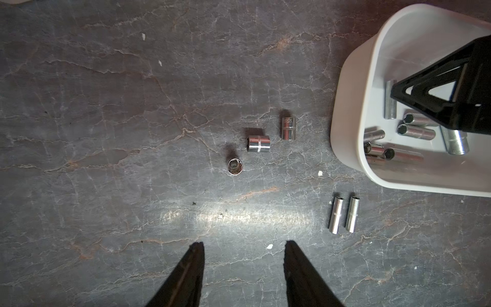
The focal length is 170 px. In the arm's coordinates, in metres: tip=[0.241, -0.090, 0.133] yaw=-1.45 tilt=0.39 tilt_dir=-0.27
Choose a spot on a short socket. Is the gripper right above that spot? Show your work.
Short socket: pixel (258, 142)
Spot straight below the gripper: (228, 184)
Error right in the image ≈ 0.034 m
Error up in the image ≈ 0.049 m
Image right, in the arm's axes = (cos(yaw), sin(yaw)) = (cos(-1.45), sin(-1.45)) = (0.121, -0.993)
Image up, in the arm's axes = (-sin(yaw), cos(yaw)) = (0.993, 0.121)
Move = error right × image right + error up × image up = 0.034 × (0.121, -0.993) + 0.049 × (0.993, 0.121) = (0.053, -0.028) m
Goal = tip + move = (0.241, -0.090) + (0.053, -0.028) = (0.294, -0.118) m
Distance to move = √(0.053² + (-0.028)²) = 0.060 m
Lined up (within 0.02 m)? 0.060 ≥ 0.02, so no
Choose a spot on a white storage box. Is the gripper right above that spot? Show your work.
White storage box: pixel (425, 31)
Spot straight below the gripper: (228, 184)
Error right in the image ≈ 0.209 m
Error up in the image ≈ 0.160 m
Image right, in the arm's axes = (cos(yaw), sin(yaw)) = (cos(-1.45), sin(-1.45)) = (0.121, -0.993)
Image up, in the arm's axes = (-sin(yaw), cos(yaw)) = (0.993, 0.121)
Move = error right × image right + error up × image up = 0.209 × (0.121, -0.993) + 0.160 × (0.993, 0.121) = (0.184, -0.188) m
Goal = tip + move = (0.241, -0.090) + (0.184, -0.188) = (0.425, -0.278) m
Distance to move = √(0.184² + (-0.188)²) = 0.263 m
Lined up (within 0.02 m)? 0.263 ≥ 0.02, so no
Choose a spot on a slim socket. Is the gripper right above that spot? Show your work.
Slim socket: pixel (338, 200)
Spot straight below the gripper: (228, 184)
Error right in the image ≈ 0.150 m
Error up in the image ≈ -0.028 m
Image right, in the arm's axes = (cos(yaw), sin(yaw)) = (cos(-1.45), sin(-1.45)) = (0.121, -0.993)
Image up, in the arm's axes = (-sin(yaw), cos(yaw)) = (0.993, 0.121)
Move = error right × image right + error up × image up = 0.150 × (0.121, -0.993) + (-0.028) × (0.993, 0.121) = (-0.010, -0.152) m
Goal = tip + move = (0.241, -0.090) + (-0.010, -0.152) = (0.231, -0.242) m
Distance to move = √((-0.010)² + (-0.152)²) = 0.152 m
Lined up (within 0.02 m)? 0.152 ≥ 0.02, so no
